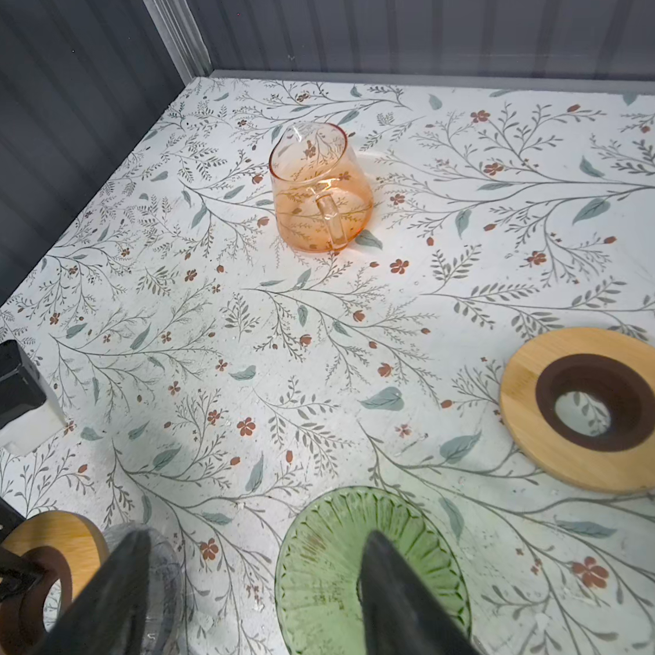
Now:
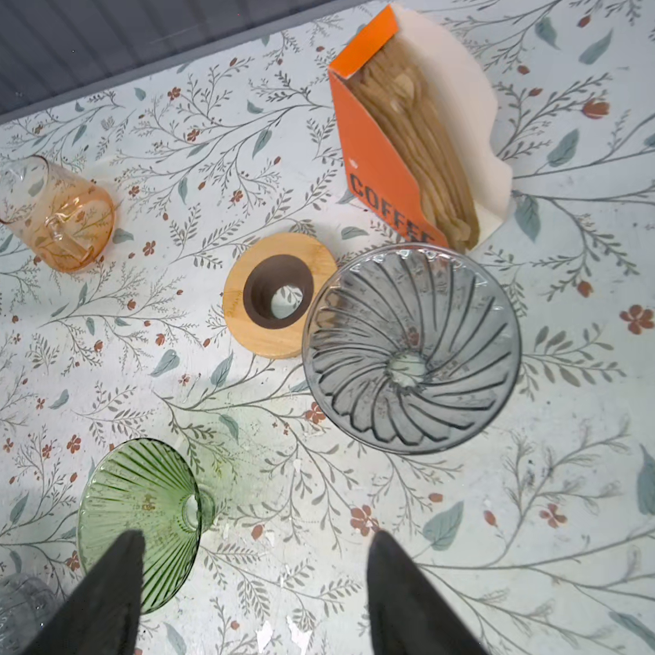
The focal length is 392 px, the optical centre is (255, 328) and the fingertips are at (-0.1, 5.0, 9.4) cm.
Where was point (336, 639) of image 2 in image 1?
out of view
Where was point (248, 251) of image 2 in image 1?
[547, 331]
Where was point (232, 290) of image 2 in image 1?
[521, 368]
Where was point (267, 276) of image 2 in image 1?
[576, 373]
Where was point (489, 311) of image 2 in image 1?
out of view
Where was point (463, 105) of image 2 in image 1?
out of view
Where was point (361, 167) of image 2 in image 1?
out of view
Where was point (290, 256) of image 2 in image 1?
[627, 368]
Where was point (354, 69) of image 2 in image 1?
out of view
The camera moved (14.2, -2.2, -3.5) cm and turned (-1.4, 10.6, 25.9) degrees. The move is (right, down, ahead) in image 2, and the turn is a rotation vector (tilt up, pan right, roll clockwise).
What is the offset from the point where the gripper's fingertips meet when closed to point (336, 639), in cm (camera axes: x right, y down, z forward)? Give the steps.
Same point in image 1: out of view, so can't triangulate
Depth ≈ 25.5 cm
Right of the camera ≈ 5.3 cm
Down from the camera ≈ 19.0 cm
Offset = (right, down, depth) − fingertips = (5.3, 19.0, 25.5) − (-0.1, 5.0, 9.4) = (5.4, 14.0, 16.1) cm
Between the fingers? no
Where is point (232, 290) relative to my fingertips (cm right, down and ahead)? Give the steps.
Same point in image 1: (521, 368)
Lens distortion: small
Corrected for the turn = (521, 368) rotated by (1.4, -10.6, -25.9) degrees = (418, 262)
Shift in x = 418 − 232 = 186 px
Pixels from centre = 418 − 255 = 163 px
Depth = (focal length × move right − pixels from centre × move ahead) ÷ shift = (392 × 14.2 − 163 × (-3.5)) ÷ 186 = (5566.4 − (-570.5)) ÷ 186 = 6136.9 ÷ 186 = 33.0 cm
Right of the camera ≈ -1.9 cm
Down from the camera ≈ -3.0 cm
Offset = (right, down, depth) − fingertips = (-1.9, -3.0, 33.0) − (-0.1, 5.0, 9.4) = (-1.8, -8.0, 23.6) cm
Between the fingers? no
